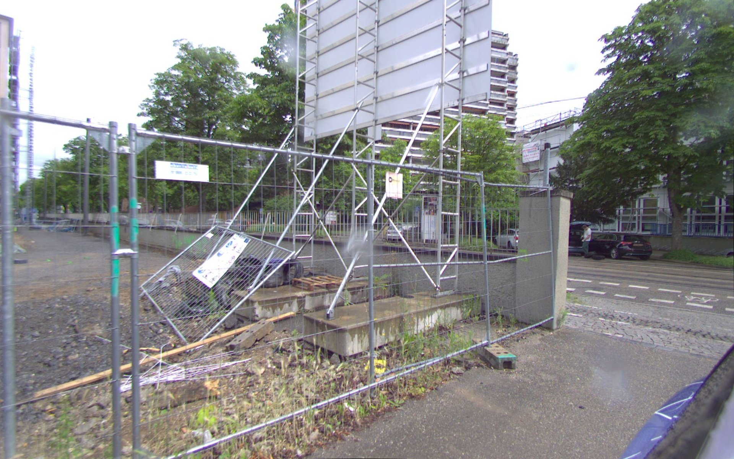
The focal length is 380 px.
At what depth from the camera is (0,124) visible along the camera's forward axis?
5410 centimetres

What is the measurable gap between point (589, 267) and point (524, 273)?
11703mm

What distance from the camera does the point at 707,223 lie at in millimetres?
25907

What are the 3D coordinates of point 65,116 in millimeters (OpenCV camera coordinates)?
(-1474, -518, 1883)

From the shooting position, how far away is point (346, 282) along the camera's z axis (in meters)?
6.77

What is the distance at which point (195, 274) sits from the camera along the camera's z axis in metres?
6.71

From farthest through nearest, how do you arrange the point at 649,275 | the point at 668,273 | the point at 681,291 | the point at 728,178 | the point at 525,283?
the point at 728,178
the point at 668,273
the point at 649,275
the point at 681,291
the point at 525,283

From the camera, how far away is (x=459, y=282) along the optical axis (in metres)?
6.61

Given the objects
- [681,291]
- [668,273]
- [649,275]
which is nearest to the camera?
[681,291]

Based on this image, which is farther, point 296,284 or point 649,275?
point 649,275

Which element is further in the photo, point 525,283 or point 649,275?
point 649,275

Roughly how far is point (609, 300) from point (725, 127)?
58.9ft

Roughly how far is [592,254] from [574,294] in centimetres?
1352

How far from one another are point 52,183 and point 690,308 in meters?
86.6

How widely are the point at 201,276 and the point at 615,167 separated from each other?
999 inches

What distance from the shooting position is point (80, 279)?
895cm

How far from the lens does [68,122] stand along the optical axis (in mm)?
1898

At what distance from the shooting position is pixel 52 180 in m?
68.2

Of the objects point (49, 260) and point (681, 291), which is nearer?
point (681, 291)

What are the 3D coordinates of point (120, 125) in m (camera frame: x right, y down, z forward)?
(-1.32, -0.52, 2.07)

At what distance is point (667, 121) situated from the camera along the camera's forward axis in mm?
17987

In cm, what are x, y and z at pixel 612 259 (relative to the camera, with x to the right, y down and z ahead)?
(1324, 173, 2004)

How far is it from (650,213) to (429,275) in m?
33.9
